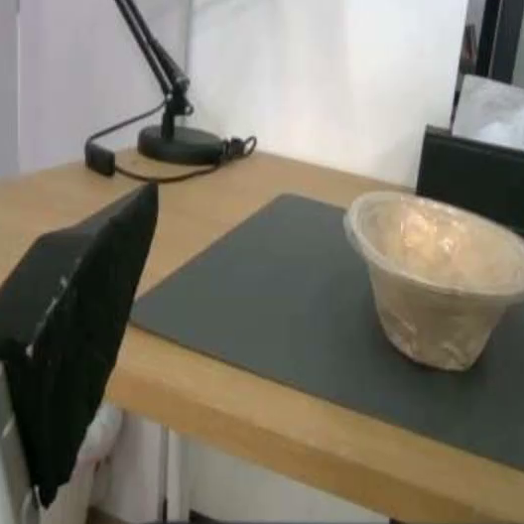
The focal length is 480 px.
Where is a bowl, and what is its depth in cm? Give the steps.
Position in the image: (426, 305)
Endpoints: (353, 203), (496, 323)
Size in the image = √((496 − 353)² + (323 − 203)²) = 187 px
Real size ≈ 13.4 cm
Depth = focal length × real size / size in the image = 480 × 13.4 / 187 = 34.4 cm
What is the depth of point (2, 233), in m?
0.46
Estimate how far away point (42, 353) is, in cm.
7.8
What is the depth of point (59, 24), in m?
1.03
